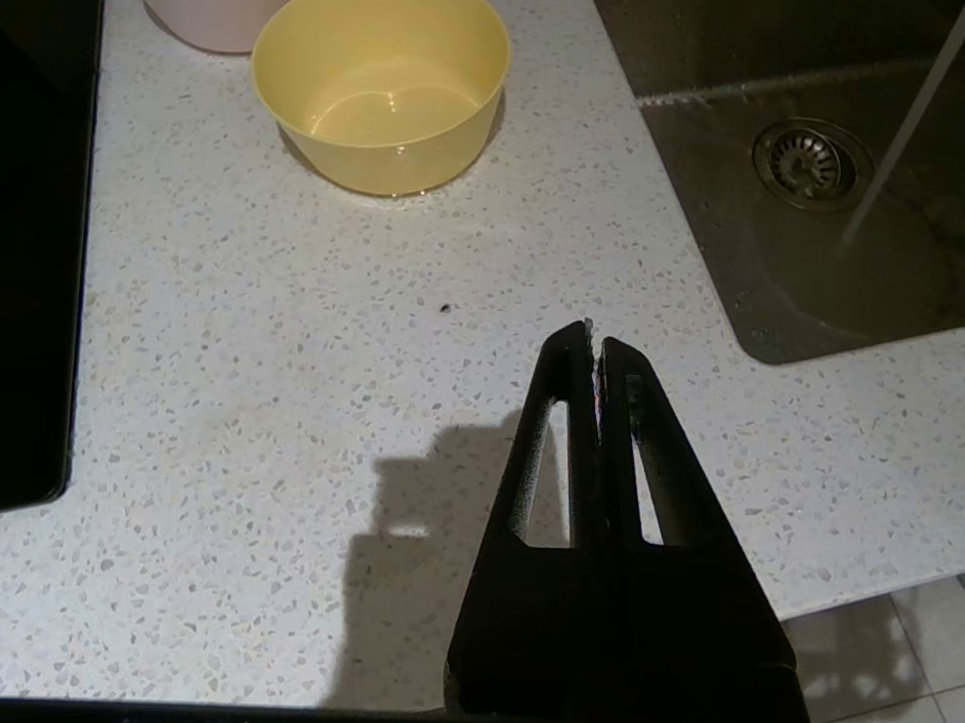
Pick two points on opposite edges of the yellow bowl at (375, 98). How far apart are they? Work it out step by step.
Real span ~ 11.1 cm
Endpoints: (260, 98), (500, 98)
Span in the image = 500 - 260 = 240 px
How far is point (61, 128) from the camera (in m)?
0.342
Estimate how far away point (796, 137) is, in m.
0.640
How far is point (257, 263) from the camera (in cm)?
31.2
